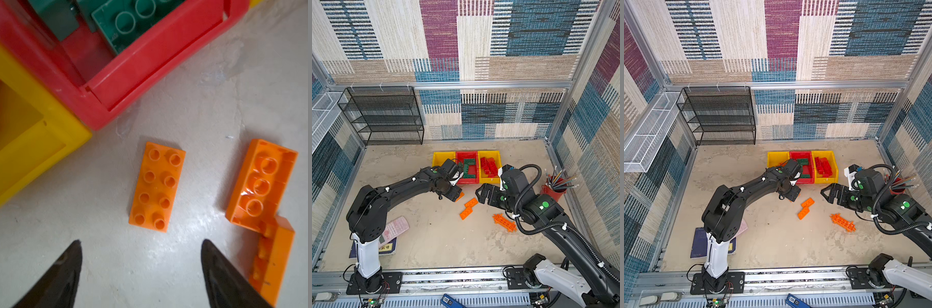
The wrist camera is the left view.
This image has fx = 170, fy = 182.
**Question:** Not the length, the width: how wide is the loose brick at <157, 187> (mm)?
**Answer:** ~31 millimeters

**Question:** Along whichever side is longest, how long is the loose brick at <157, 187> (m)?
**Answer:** ~0.06 meters

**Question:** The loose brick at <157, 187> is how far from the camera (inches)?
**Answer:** ~5 inches

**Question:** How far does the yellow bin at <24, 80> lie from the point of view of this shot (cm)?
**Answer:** ~7 centimeters

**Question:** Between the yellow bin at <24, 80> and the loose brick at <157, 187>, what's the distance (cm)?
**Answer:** ~10 centimeters

